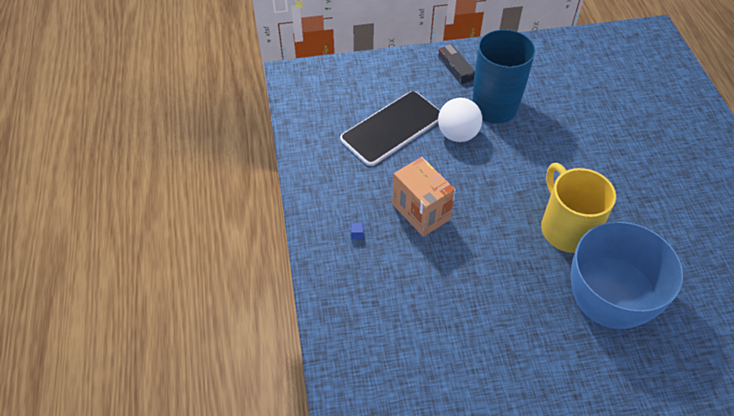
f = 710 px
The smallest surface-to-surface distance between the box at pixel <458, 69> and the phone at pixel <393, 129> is 71 mm.
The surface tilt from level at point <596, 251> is 74°.
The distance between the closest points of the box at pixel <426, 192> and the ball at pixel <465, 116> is 91 mm.
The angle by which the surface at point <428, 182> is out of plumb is 90°.
